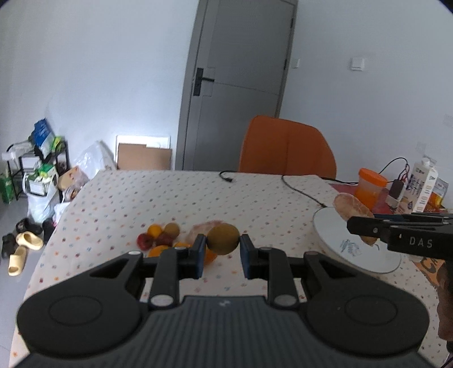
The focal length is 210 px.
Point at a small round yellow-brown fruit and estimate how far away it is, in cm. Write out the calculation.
Position in the image: (222, 237)
Endpoints: (223, 223), (223, 254)
Apparent span = 254 - 223 = 31 px
Real span ≈ 2.2 cm
Distance from the camera = focal length * real span / apparent span = 210 * 2.2 / 31 = 14.9 cm
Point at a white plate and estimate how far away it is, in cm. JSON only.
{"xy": [375, 258], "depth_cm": 31.7}
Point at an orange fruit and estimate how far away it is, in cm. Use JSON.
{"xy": [155, 230], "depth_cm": 30.3}
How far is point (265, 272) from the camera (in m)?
0.099
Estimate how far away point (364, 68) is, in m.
0.869
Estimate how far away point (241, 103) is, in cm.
168.9
